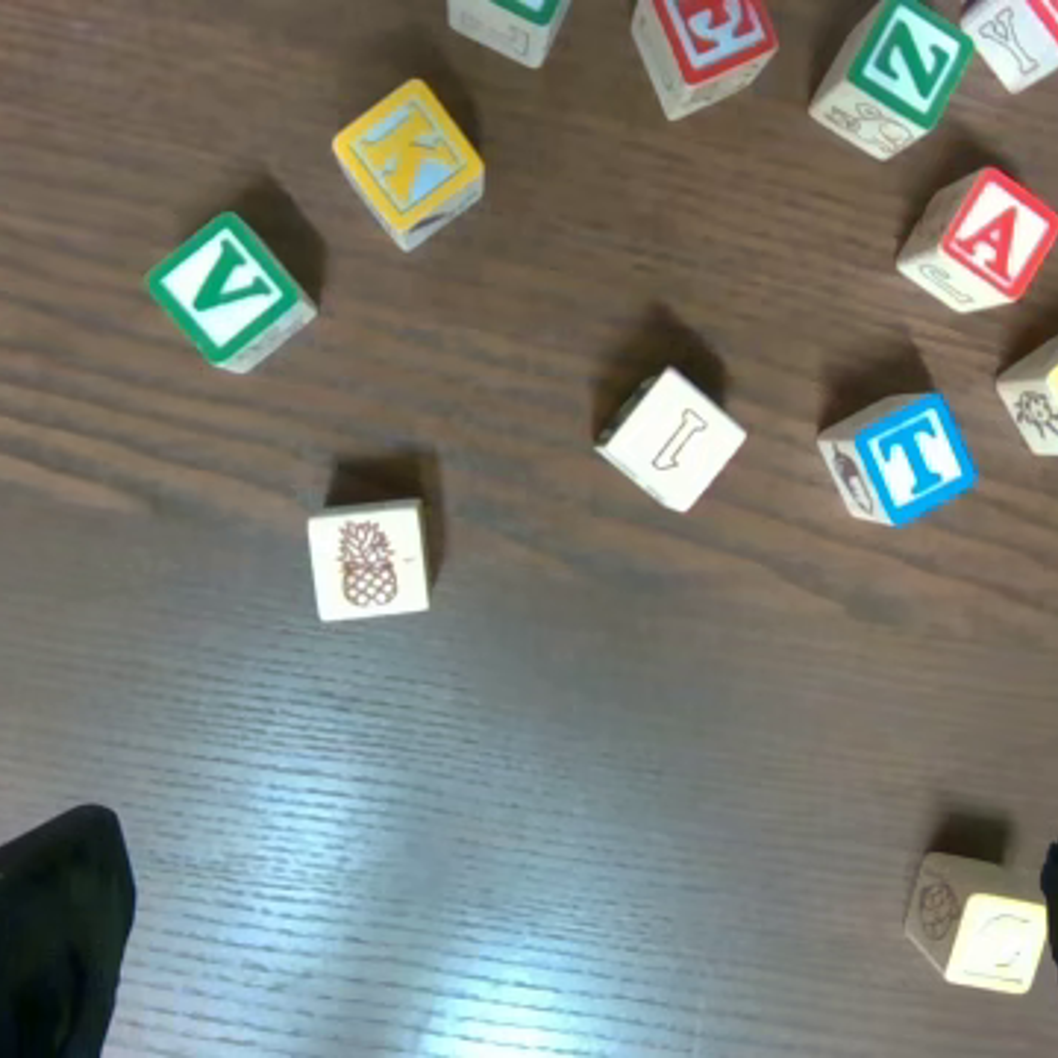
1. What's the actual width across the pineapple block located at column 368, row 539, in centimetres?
It measures about 3.1 cm.
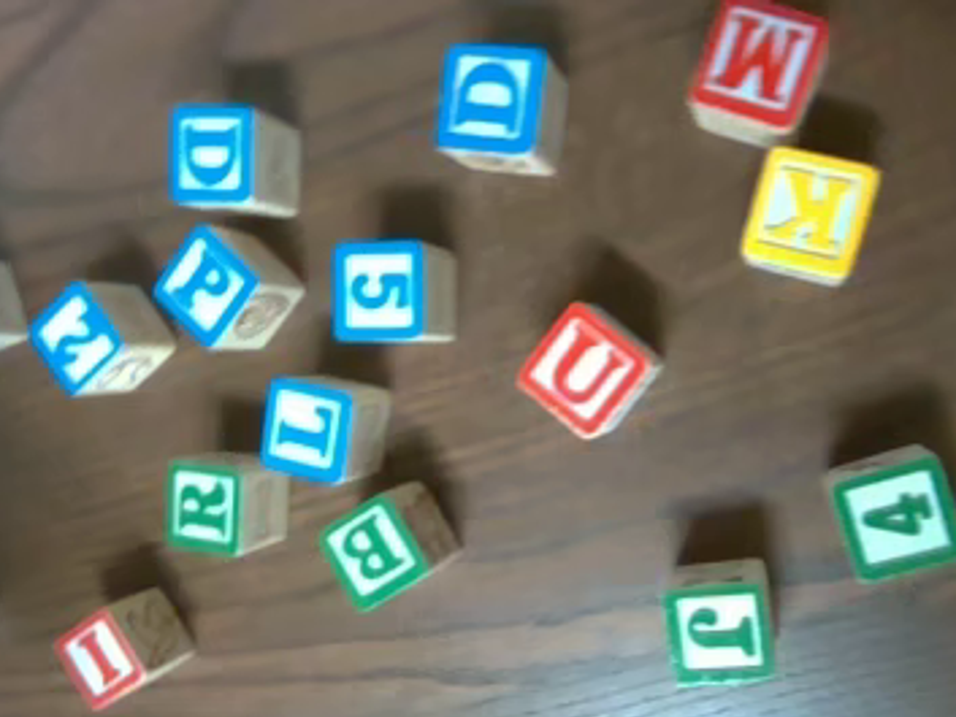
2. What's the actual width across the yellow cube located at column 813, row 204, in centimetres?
It measures about 3.1 cm.
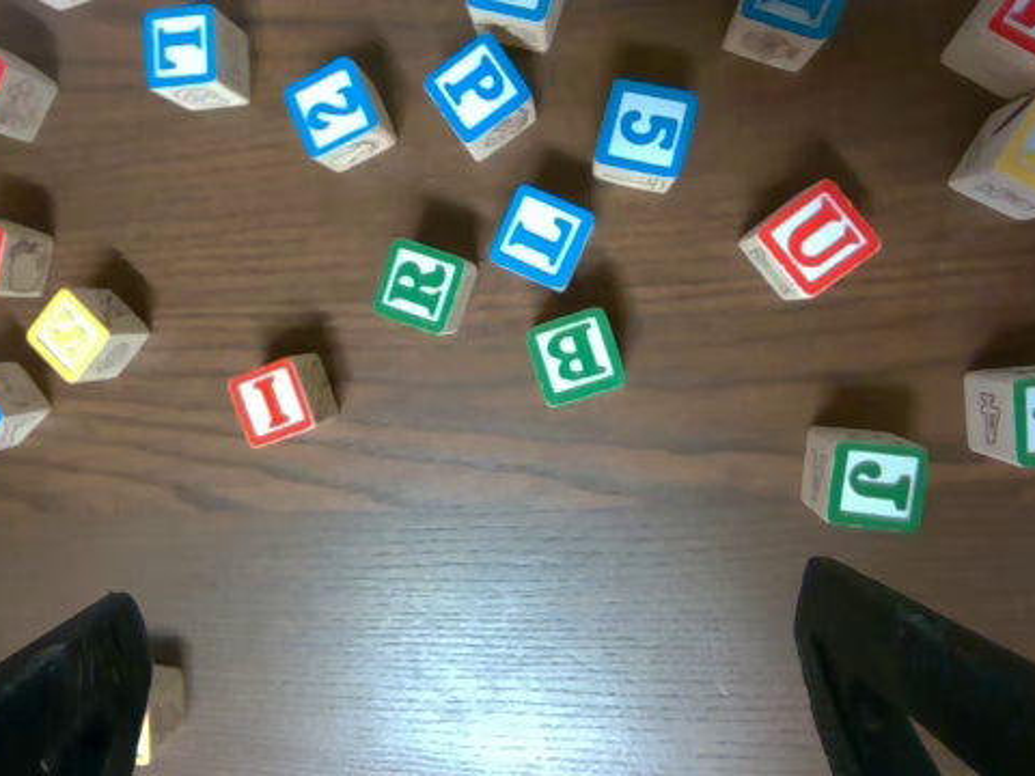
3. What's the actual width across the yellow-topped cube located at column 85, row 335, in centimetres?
It measures about 4.2 cm.
